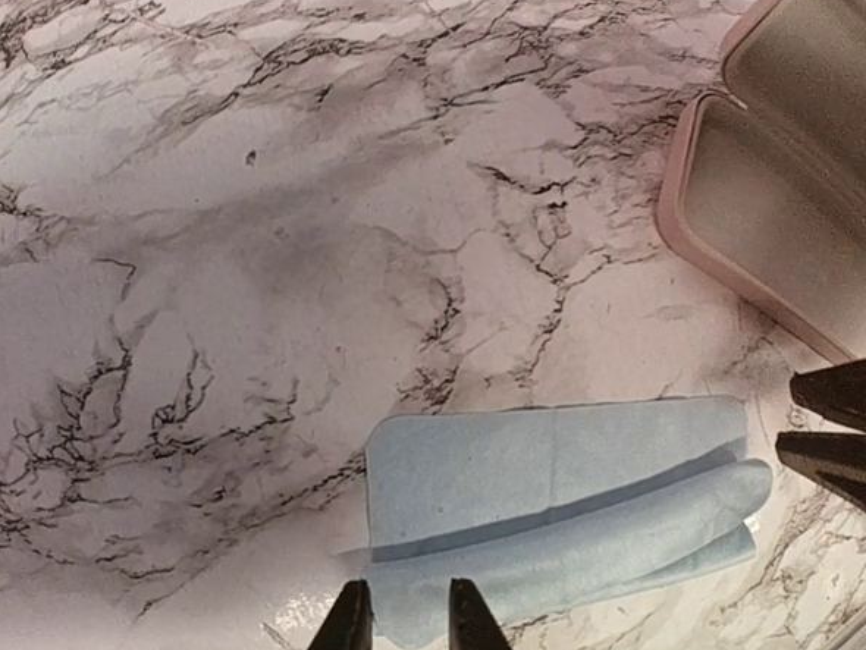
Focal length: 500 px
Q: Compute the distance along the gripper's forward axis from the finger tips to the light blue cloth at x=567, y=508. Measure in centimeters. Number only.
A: 4.9
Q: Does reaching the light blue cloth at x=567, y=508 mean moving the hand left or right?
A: right
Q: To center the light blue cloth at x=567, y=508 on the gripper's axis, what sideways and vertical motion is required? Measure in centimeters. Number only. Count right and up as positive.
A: (+5.0, -2.2)
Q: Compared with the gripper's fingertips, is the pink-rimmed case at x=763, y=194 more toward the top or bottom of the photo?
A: top
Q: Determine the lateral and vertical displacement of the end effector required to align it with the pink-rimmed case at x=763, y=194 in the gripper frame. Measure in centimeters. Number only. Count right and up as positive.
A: (+14.2, +7.6)
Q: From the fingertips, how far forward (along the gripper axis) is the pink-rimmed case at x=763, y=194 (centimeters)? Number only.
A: 10.6
